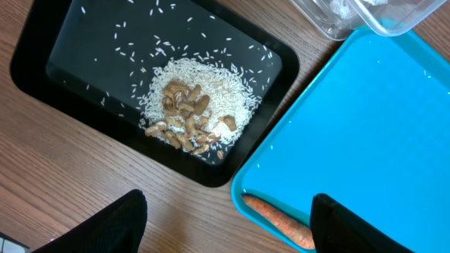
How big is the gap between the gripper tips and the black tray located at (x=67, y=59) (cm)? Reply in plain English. Straight-line range from the fingertips to the black tray: 30.0 cm.
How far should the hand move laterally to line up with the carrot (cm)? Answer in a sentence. The left/right gap between the gripper fingers and the carrot measures 8.4 cm right.
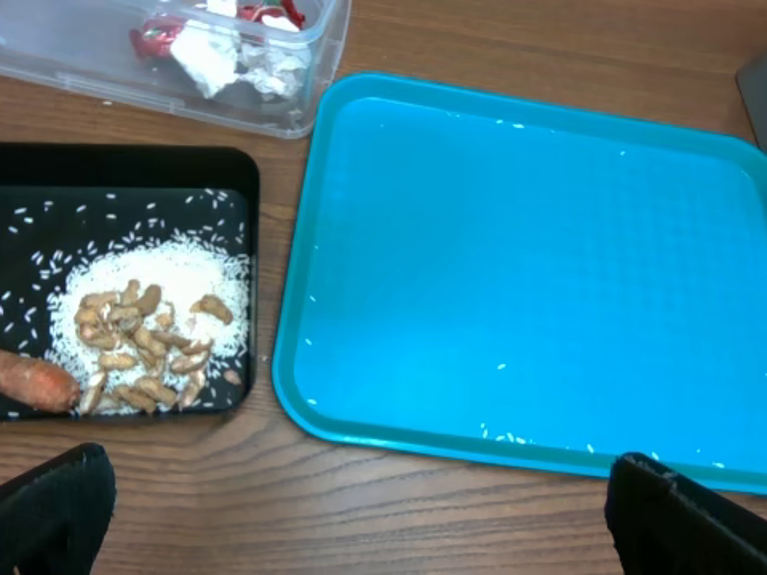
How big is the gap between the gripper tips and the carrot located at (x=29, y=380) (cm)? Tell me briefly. Straight-line range from the fingertips to the carrot: 28.3 cm.
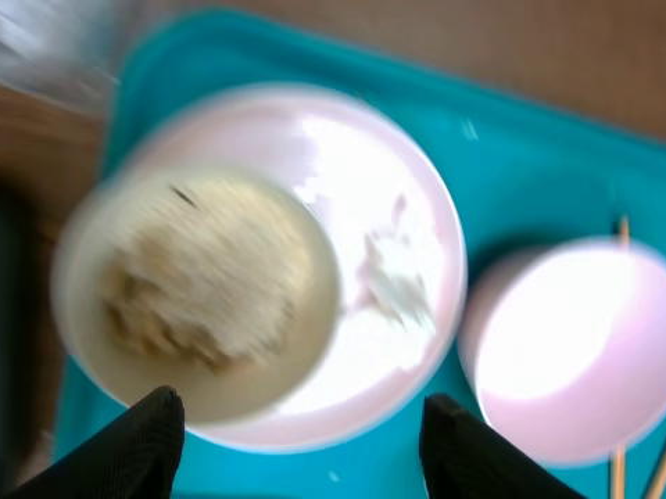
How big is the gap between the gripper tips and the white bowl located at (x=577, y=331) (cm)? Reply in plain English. Straight-line range from the fingertips to the white bowl located at (x=577, y=331): 24.6 cm.
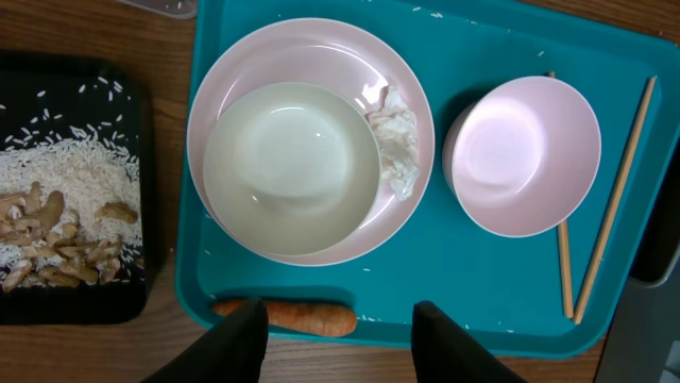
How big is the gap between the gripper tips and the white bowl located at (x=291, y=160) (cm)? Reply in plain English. Straight-line range from the fingertips to the white bowl located at (x=291, y=160): 19.3 cm.
